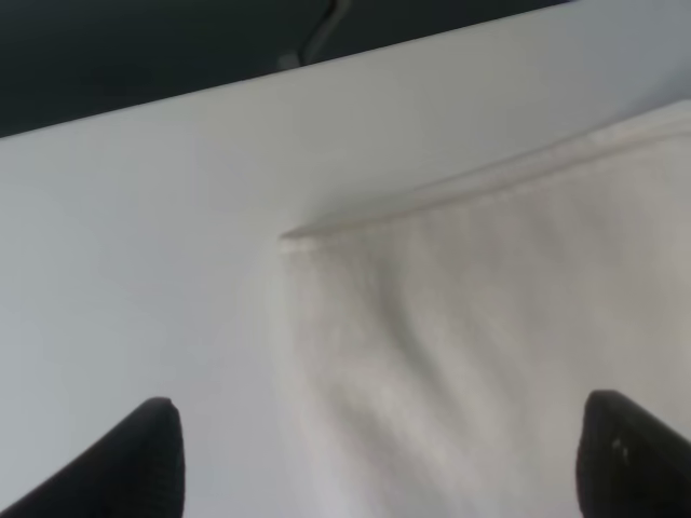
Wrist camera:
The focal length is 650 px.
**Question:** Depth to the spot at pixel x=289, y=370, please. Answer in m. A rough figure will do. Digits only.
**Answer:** 0.27

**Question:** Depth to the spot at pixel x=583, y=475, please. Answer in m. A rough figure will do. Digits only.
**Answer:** 0.11

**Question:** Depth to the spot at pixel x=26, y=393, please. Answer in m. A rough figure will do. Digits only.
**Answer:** 0.24

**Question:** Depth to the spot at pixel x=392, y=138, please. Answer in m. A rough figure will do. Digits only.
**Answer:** 0.28

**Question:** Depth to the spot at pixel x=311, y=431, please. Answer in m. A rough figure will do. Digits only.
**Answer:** 0.27

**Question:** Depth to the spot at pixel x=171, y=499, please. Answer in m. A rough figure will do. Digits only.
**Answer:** 0.10

